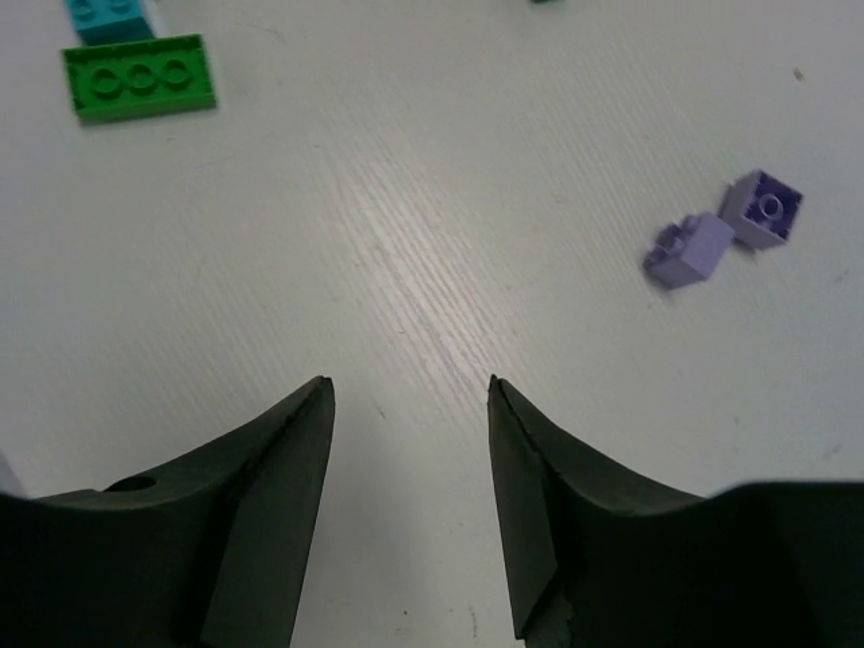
### If the lavender lego at (689, 250) is struck on the side facing toward the green lego at (145, 77), which way does it get knocked from the camera's view, left or right?
Right

### Sorting the image centre and the lavender lego at (689, 250) by x descending, which comes first, the centre or the object?
The object

### Is the pixel column number of the green lego at (145, 77) lower than that of the image's centre column?
Yes

